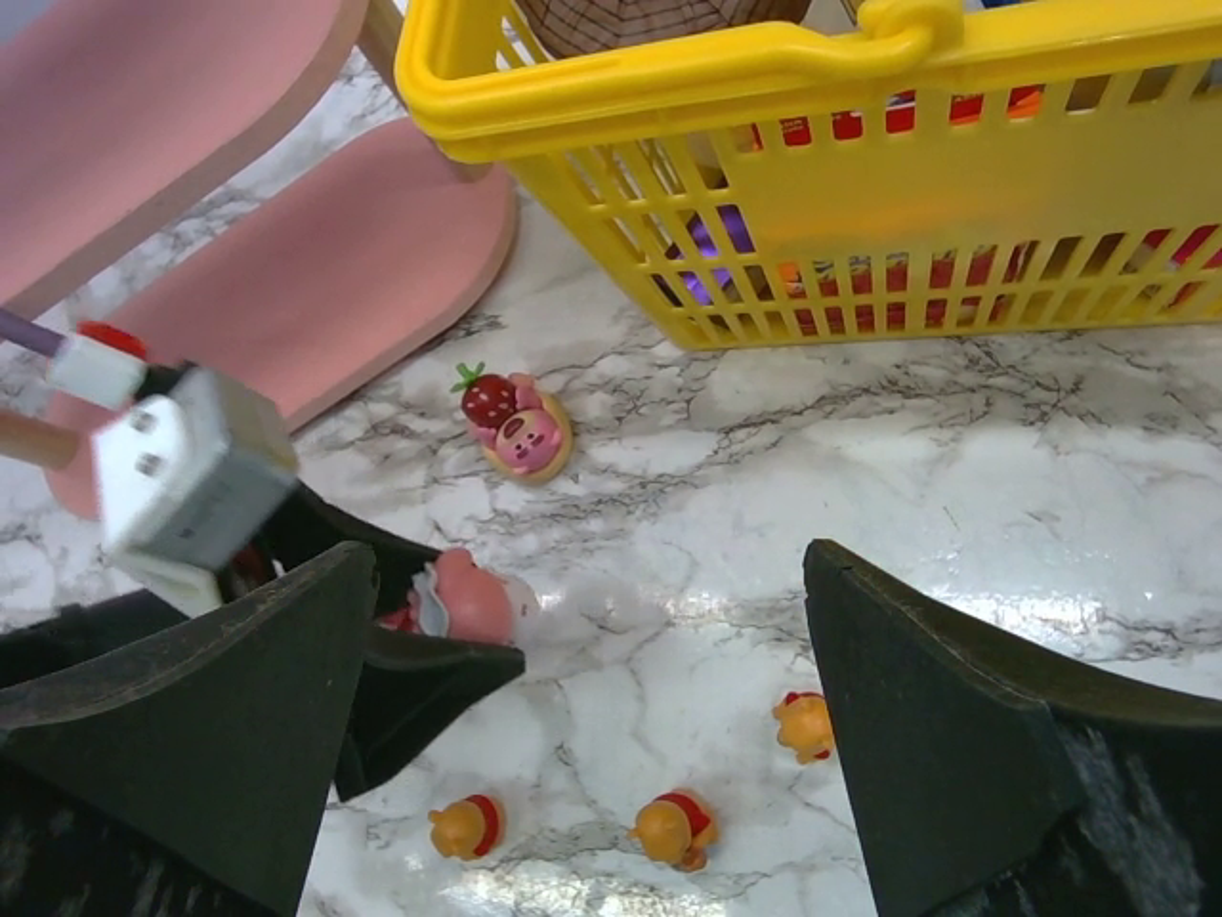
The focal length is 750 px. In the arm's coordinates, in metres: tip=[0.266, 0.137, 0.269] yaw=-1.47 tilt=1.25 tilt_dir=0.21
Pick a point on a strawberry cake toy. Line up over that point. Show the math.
Strawberry cake toy: at (520, 425)
Going straight down, the gripper lands at: (765, 672)
Gap right in the image ≈ -0.118 m
Gap up in the image ≈ 0.134 m
Image right, in the arm's axes = (cos(yaw), sin(yaw)) = (cos(-1.47), sin(-1.47)) = (0.101, -0.995)
Image up, in the arm's axes = (-sin(yaw), cos(yaw)) = (0.995, 0.101)
Move = gap right · image right + gap up · image up = -0.118 · (0.101, -0.995) + 0.134 · (0.995, 0.101) = (0.121, 0.131) m
Target = tip + move = (0.266, 0.137) + (0.121, 0.131) = (0.387, 0.268) m
Length of the move = √(0.121² + 0.131²) = 0.178 m
Lined up before moving (within 0.02 m)? 0.178 ≥ 0.02, so no
